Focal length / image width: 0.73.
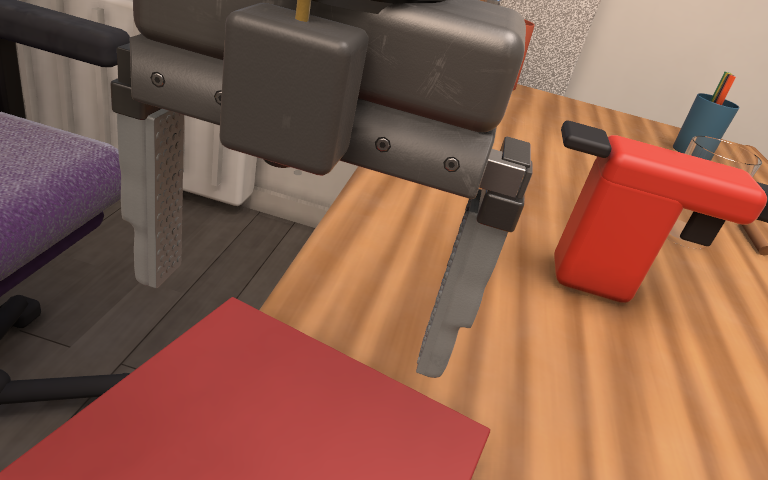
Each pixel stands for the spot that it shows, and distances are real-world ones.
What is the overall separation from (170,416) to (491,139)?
27.9 cm

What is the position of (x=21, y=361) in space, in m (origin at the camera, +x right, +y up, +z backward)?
(-0.807, -0.271, -1.255)

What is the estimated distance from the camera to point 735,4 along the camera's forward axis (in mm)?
1407

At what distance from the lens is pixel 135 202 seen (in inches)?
8.29

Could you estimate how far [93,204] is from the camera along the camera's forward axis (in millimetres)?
898

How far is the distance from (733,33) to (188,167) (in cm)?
160.7

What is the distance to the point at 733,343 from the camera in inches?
23.22

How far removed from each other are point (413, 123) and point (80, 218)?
2.842 ft

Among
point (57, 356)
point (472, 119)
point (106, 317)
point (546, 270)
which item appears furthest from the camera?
point (106, 317)

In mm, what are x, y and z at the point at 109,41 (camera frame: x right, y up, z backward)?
(-464, 335, -952)

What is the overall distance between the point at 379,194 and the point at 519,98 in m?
0.643

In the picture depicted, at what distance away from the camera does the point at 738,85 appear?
4.897 feet

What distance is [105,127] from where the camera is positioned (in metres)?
1.805

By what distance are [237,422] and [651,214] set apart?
0.425 metres

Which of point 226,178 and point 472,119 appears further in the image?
point 226,178

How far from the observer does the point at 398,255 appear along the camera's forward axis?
1.966 ft

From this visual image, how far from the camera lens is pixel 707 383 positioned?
525mm

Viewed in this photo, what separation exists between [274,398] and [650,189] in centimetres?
39.5

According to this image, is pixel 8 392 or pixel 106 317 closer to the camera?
pixel 8 392

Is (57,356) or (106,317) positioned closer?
(57,356)

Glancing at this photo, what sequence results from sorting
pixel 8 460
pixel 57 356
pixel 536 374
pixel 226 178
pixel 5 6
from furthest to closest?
pixel 226 178 → pixel 57 356 → pixel 8 460 → pixel 5 6 → pixel 536 374

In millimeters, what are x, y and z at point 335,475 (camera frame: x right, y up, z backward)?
(-28, -138, -331)

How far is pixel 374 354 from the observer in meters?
0.466
